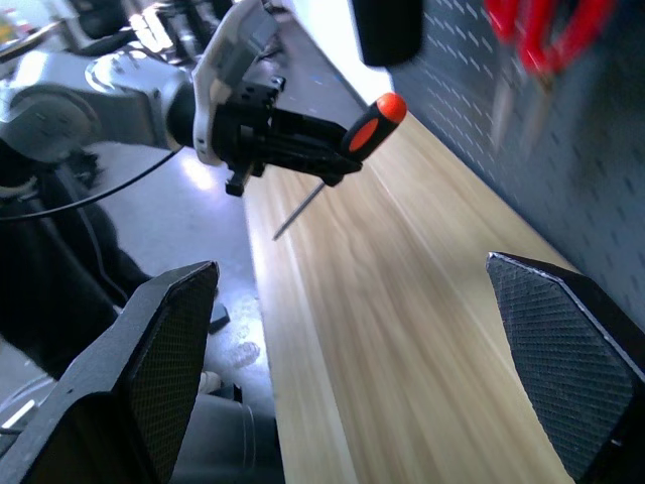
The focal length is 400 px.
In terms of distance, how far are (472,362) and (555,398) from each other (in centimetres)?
25.6

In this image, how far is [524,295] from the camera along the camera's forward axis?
0.086 metres

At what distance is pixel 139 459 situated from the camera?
63 millimetres

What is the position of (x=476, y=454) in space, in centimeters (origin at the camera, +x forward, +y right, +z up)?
(26.7, 10.7, -14.6)

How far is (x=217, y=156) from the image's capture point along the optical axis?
30.3 cm

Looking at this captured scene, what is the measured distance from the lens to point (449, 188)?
458 mm

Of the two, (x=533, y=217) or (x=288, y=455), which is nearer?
(x=288, y=455)

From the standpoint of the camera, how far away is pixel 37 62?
0.901ft

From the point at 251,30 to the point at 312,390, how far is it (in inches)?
10.92

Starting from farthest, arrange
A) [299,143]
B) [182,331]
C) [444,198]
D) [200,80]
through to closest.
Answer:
[444,198], [299,143], [200,80], [182,331]

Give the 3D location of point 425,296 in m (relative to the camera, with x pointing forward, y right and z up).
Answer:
(0.367, 0.099, -0.054)

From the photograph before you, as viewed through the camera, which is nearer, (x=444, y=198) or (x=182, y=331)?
(x=182, y=331)

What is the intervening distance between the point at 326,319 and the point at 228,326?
0.995m

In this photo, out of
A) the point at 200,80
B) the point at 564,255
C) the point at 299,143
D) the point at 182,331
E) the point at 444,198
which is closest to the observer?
the point at 182,331

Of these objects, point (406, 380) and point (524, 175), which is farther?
point (524, 175)

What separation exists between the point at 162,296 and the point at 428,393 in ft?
0.914

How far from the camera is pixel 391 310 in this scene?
1.211ft

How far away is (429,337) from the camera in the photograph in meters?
0.337

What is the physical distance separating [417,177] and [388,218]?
0.074 m

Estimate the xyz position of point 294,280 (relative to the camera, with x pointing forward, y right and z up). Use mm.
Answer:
(436, -26, -46)

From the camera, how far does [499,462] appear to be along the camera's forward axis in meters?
0.259

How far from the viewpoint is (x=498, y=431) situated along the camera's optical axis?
10.70 inches
